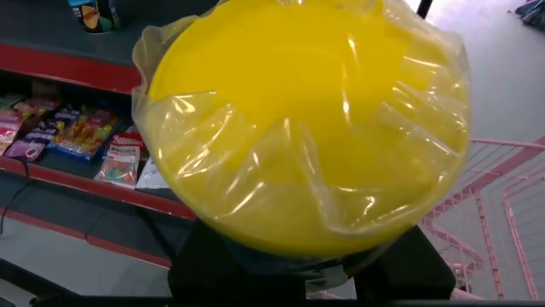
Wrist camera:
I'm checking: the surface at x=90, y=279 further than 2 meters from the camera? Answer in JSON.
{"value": false}
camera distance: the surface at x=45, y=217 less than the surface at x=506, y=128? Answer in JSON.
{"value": true}
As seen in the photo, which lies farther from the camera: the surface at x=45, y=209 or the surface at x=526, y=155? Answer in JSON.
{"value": "surface at x=45, y=209"}
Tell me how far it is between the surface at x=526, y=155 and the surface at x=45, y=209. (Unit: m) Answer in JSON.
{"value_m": 1.625}
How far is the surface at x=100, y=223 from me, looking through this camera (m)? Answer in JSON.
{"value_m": 1.129}
